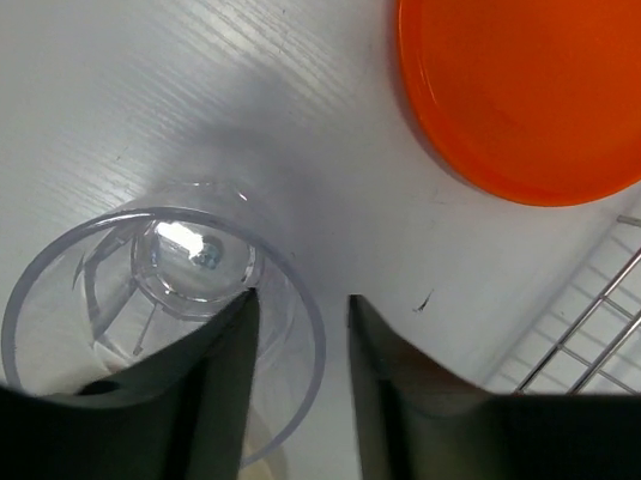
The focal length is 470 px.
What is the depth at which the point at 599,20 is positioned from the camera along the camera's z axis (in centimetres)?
19.6

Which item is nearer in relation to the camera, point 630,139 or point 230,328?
point 230,328

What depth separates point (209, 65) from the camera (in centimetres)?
18.7

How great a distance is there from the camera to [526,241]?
230 millimetres

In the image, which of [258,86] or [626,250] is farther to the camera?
[626,250]

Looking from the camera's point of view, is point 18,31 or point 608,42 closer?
point 18,31

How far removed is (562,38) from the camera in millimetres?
197

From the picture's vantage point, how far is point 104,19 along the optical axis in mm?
176

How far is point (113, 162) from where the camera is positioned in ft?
0.633

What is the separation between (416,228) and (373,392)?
0.149 metres

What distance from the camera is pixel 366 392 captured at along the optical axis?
0.090m

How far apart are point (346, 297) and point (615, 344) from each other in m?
0.126

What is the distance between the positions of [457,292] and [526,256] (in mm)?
39

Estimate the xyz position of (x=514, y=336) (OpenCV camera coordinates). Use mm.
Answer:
(103, 51, 246)

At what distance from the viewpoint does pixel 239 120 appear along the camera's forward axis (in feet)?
0.640

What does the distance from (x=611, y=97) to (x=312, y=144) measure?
134 millimetres

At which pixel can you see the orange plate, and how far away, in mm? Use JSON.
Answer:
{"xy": [550, 66], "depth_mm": 200}

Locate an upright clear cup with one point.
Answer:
(197, 256)

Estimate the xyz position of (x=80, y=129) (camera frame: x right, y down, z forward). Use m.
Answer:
(-0.096, -0.044, 0.188)
